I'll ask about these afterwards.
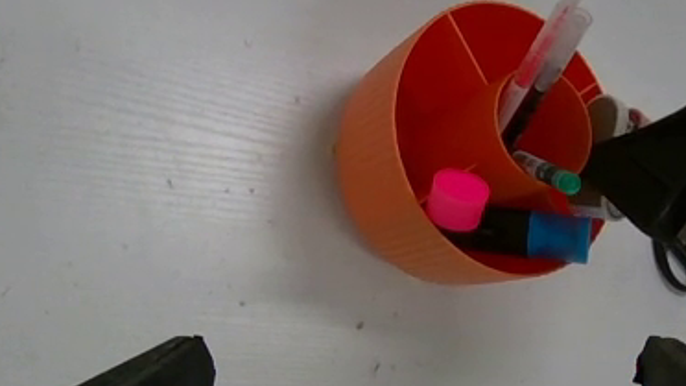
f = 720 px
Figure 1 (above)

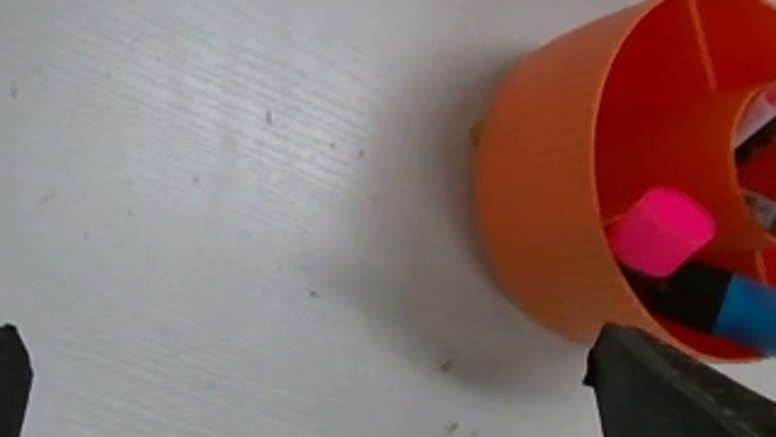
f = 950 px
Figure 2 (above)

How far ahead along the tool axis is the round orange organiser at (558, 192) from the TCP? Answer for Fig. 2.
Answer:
15.0 cm along the approach axis.
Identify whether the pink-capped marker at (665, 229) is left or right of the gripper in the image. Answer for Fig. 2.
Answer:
The pink-capped marker at (665, 229)? right.
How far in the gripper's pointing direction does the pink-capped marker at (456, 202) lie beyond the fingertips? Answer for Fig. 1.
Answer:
Approximately 14.2 cm.
